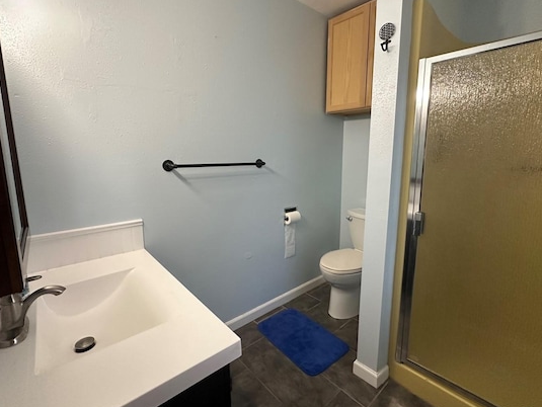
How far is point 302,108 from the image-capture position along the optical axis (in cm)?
206

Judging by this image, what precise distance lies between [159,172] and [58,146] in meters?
0.43

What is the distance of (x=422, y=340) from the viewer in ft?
4.64

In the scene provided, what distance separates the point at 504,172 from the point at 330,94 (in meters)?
1.37

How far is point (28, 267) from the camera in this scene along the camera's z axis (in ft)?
3.79

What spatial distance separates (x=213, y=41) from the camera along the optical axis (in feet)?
4.97

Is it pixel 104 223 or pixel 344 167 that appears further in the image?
pixel 344 167

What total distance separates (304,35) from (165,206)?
1.59 metres

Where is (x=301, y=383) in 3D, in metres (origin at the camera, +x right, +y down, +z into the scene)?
(0.17, 0.98, 1.52)

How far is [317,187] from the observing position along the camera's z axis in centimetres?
231

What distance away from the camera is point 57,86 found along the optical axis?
1115 millimetres

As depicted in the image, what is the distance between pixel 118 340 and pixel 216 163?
1004 mm

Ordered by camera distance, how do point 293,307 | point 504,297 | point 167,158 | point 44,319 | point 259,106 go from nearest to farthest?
point 44,319 → point 504,297 → point 167,158 → point 259,106 → point 293,307

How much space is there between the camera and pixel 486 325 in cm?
121

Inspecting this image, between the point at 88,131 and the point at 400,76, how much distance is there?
144 centimetres

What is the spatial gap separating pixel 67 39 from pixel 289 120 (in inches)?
52.2

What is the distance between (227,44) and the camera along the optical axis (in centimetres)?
157

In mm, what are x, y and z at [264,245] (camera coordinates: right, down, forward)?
(-44, 308, 2024)

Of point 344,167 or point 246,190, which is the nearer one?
point 246,190

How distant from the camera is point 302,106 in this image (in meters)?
2.05

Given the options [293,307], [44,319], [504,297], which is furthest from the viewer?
[293,307]

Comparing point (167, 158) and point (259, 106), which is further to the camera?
point (259, 106)

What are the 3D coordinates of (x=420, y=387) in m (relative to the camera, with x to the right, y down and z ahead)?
(0.78, 0.95, 1.42)
